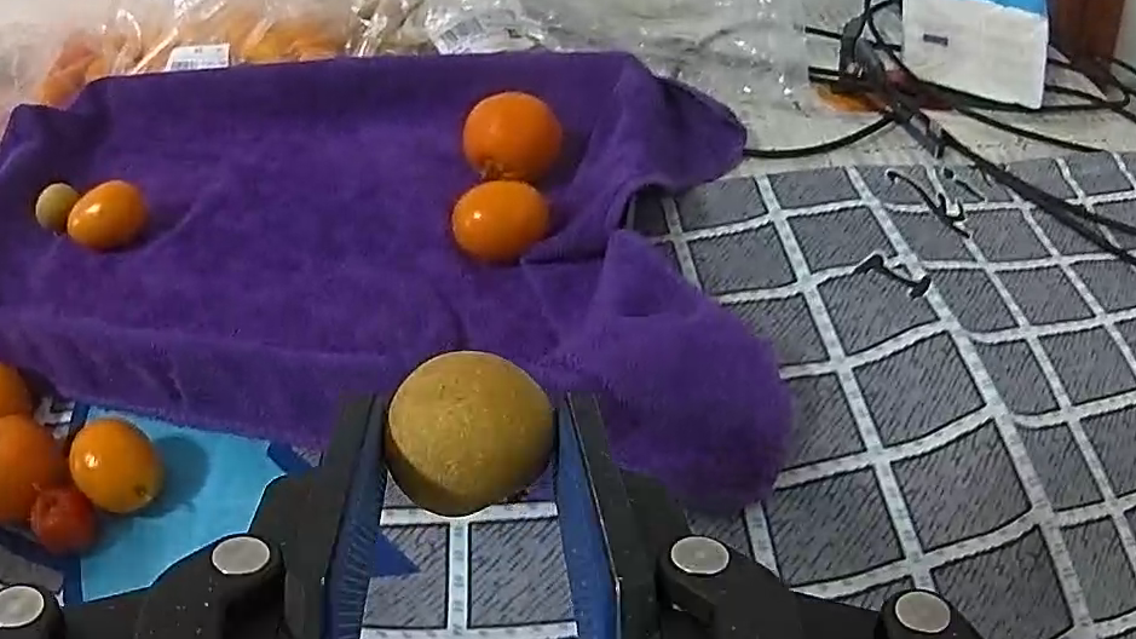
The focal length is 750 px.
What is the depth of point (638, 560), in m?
0.08
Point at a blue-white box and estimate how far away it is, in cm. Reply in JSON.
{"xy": [976, 19], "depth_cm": 32.3}
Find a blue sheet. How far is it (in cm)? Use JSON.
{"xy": [177, 516], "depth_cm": 21.8}
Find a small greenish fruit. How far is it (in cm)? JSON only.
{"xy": [57, 203], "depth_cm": 34.4}
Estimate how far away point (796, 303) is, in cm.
25.0
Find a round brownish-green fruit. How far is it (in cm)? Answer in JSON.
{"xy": [468, 448], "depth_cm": 10.4}
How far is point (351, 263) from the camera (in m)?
0.30
